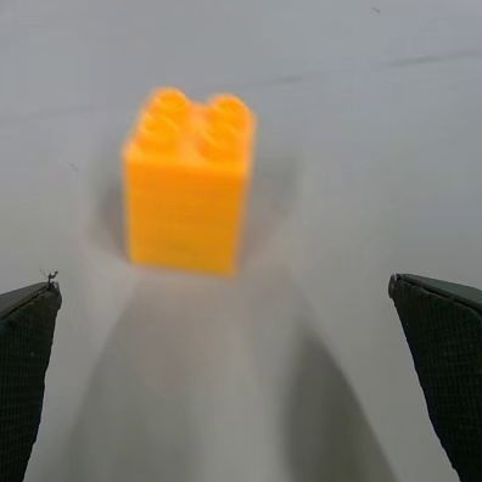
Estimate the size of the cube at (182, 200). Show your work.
Actual size: about 4.9 cm
Opposite edges: (175, 268), (193, 103)
Apparent size = sqrt((193 - 175)^2 + (268 - 103)^2) = 166 px
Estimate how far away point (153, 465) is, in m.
0.10
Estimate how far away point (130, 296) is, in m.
0.14
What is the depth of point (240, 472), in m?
0.10
